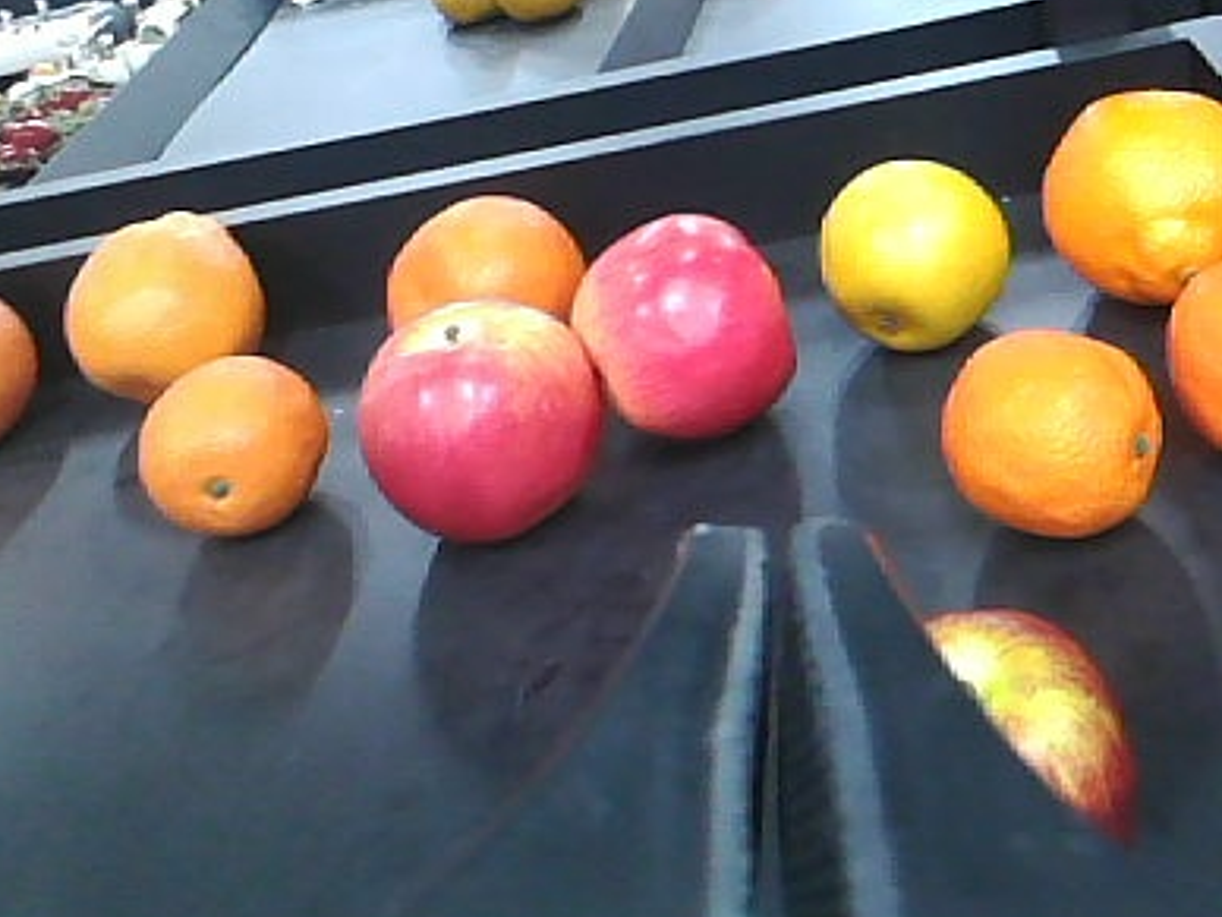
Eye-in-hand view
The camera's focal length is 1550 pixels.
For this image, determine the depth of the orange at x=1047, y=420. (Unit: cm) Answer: 52 centimeters
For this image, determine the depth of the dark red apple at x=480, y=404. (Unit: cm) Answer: 59 centimeters
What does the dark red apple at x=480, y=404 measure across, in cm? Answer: 9 centimeters
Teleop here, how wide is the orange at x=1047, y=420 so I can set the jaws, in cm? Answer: 7 centimeters
